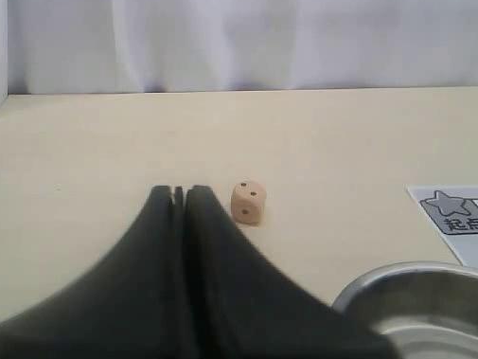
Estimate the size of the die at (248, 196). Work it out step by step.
True size ≈ 3.9 cm
Opposite edges: (244, 223), (251, 181)
Apparent size = √((251 − 244)² + (223 − 181)²) = 43 px
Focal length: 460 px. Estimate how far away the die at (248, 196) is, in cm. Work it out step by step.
Distance from the camera = focal length × true size / apparent size = 460 × 3.9 / 43 = 41.7 cm
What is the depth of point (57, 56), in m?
0.666
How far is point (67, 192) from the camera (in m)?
0.483
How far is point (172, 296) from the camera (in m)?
0.067
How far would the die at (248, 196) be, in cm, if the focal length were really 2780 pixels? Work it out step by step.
Distance from the camera = focal length × true size / apparent size = 2780 × 3.9 / 43 = 252.1 cm
